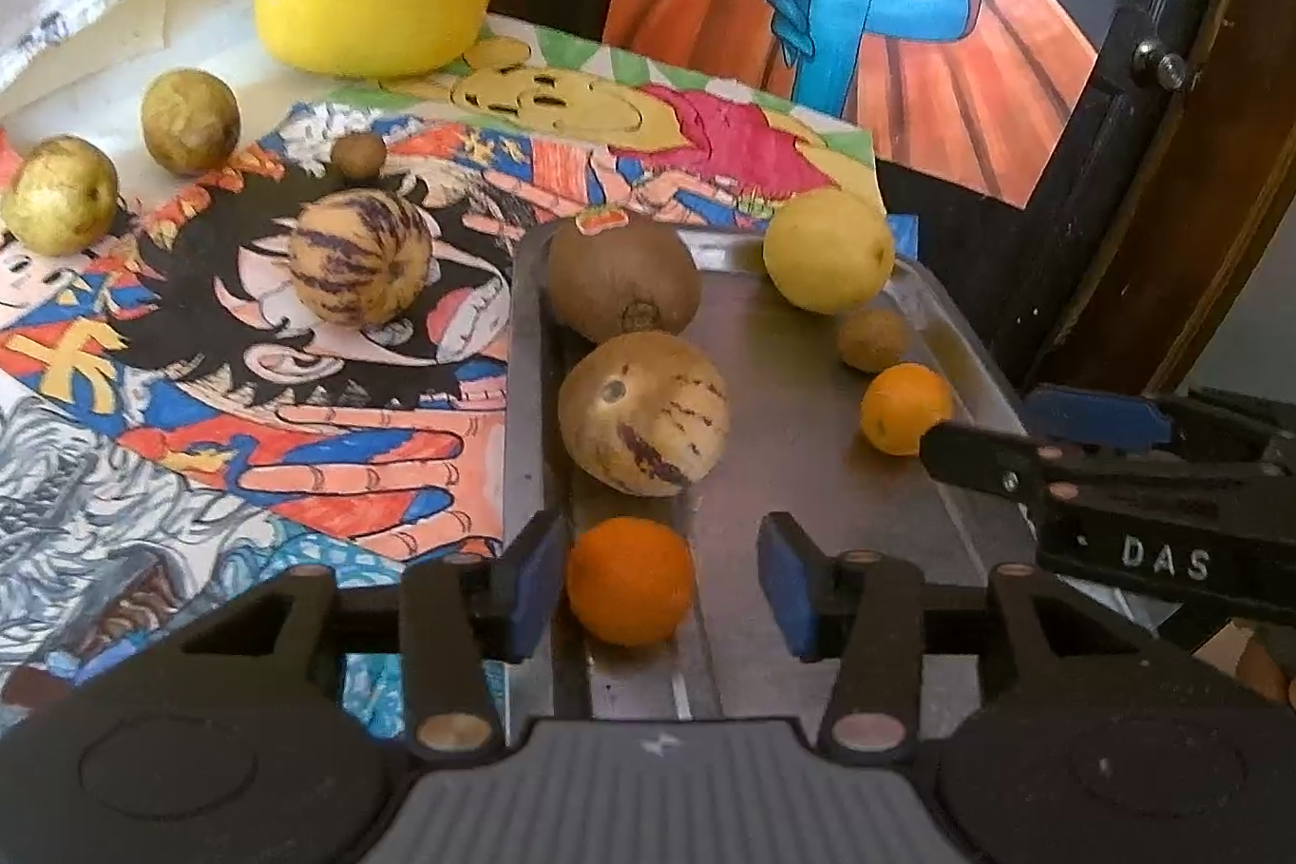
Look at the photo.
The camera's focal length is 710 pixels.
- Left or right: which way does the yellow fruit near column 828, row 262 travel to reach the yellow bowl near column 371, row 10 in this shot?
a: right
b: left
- b: left
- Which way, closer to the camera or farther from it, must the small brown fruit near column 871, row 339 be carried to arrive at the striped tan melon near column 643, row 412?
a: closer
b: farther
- a: closer
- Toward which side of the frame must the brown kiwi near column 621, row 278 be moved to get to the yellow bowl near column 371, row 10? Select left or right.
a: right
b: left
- b: left
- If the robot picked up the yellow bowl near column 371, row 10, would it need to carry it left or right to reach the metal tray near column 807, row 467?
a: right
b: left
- a: right
